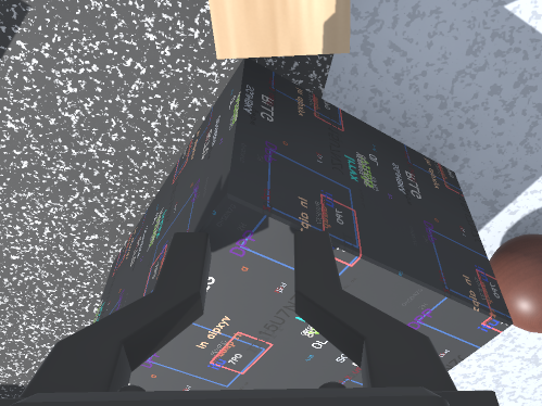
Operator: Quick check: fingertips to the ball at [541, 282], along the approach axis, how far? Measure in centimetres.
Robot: 4.4 centimetres
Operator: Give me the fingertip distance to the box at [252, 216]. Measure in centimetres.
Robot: 0.9 centimetres
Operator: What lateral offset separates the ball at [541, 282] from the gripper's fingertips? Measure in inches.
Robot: right by 4.4 inches
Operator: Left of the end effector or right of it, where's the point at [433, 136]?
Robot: right
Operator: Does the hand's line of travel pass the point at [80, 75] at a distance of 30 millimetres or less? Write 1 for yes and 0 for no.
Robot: 0
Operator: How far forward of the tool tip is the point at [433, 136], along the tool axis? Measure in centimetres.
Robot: 7.9 centimetres
